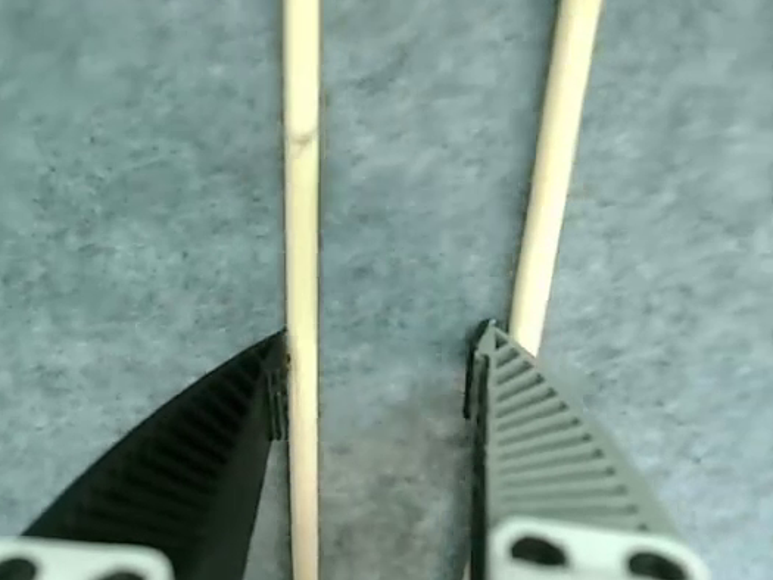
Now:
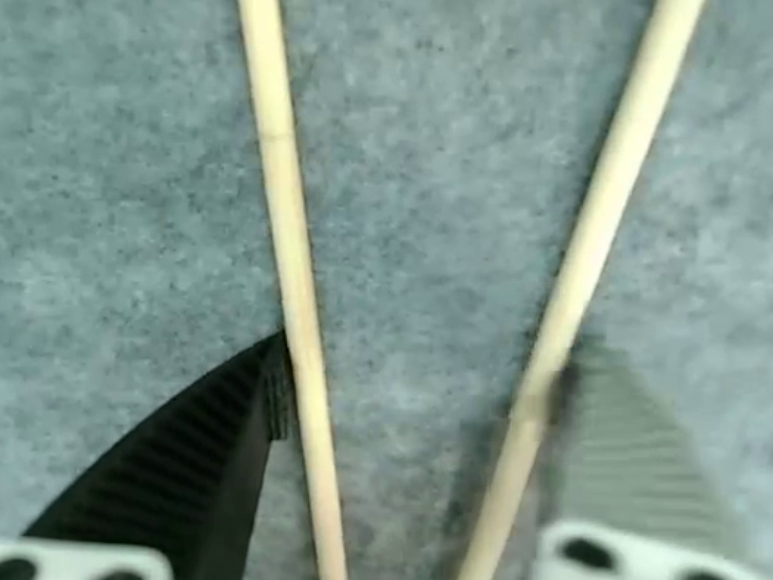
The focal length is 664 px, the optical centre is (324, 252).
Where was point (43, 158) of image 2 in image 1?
[145, 130]
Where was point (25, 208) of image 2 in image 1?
[123, 177]
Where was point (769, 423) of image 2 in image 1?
out of view
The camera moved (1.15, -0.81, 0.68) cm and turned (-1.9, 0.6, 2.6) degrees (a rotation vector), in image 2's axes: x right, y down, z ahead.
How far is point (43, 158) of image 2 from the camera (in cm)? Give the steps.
In image 1: (145, 130)
Lens distortion: small
Corrected for the turn = (145, 130) rotated by (1.9, -0.6, -2.6) degrees = (130, 115)
Parallax in x = 130 − 43 = 87 px
Pixels from centre = 130 − 324 = -194 px
Depth = (focal length × move right − pixels from centre × move ahead) / parallax = (664 × 1.15 − (-194) × 0.68) / 87 = (763.6 − (-131.92)) / 87 = 895.52 / 87 = 10.3 cm
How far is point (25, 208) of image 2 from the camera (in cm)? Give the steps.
In image 1: (123, 177)
Lens distortion: small
Corrected for the turn = (123, 177) rotated by (1.9, -0.6, -2.6) degrees = (111, 164)
Parallax in x = 111 − 25 = 86 px
Pixels from centre = 111 − 324 = -213 px
Depth = (focal length × move right − pixels from centre × move ahead) / parallax = (664 × 1.15 − (-213) × 0.68) / 86 = (763.6 − (-144.84)) / 86 = 908.44 / 86 = 10.6 cm
